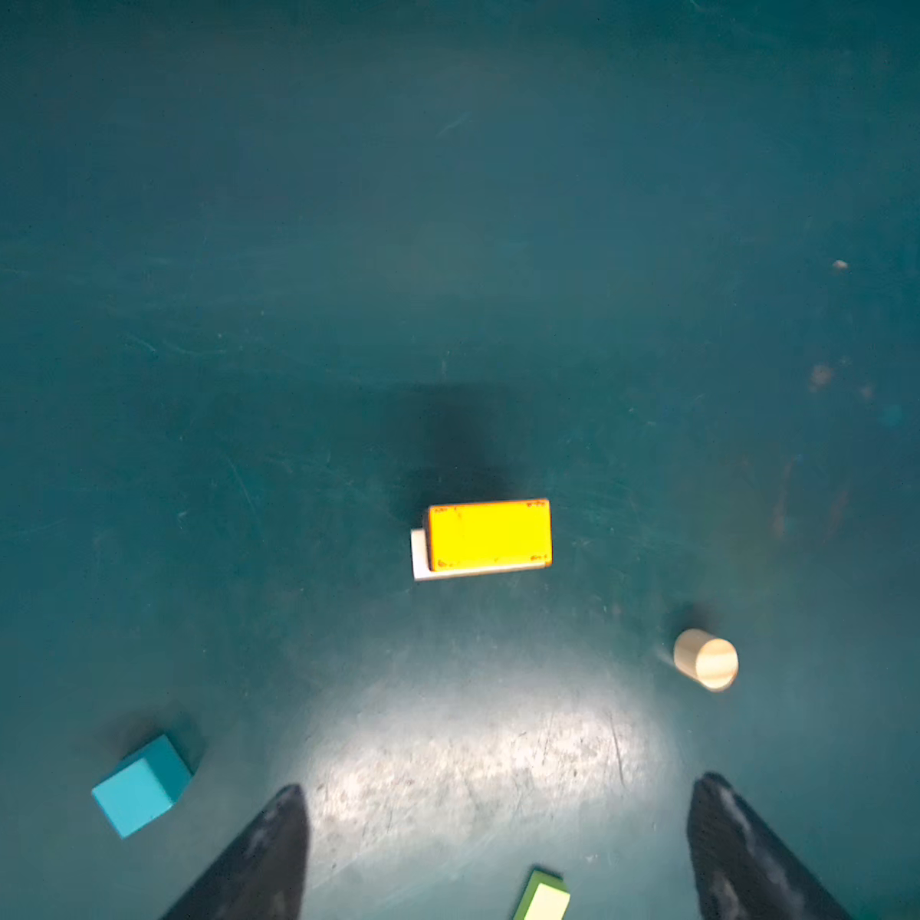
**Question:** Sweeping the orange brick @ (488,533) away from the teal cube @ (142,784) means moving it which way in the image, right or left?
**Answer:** right

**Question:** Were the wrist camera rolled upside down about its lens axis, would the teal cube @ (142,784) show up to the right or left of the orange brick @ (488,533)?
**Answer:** right

